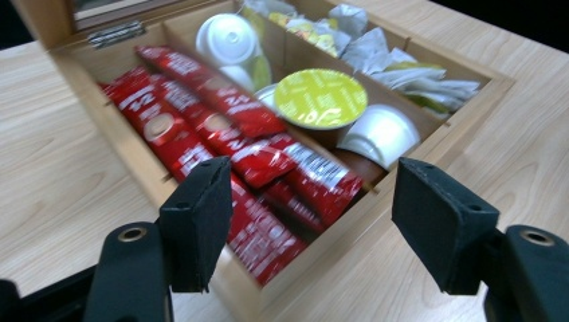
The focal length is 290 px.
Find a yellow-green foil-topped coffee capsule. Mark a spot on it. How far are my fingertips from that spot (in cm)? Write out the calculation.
Where the fingertips would meet: pixel (309, 180), depth ≈ 11.4 cm
Yellow-green foil-topped coffee capsule: pixel (321, 97), depth ≈ 16.3 cm
Forward = object depth - fingertip depth = 16.3 - 11.4 = 4.9 cm
Right of the fingertips ≈ 1.1 cm
Down from the fingertips ≈ -4.3 cm
Straight-line distance = √(forward² + right² + down²) = √(4.9² + 1.1² + (-4.3)²) = 6.6 cm
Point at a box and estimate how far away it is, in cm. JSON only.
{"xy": [452, 133], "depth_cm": 16.4}
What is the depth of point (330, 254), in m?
0.12
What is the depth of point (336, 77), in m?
0.18
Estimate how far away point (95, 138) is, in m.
0.25
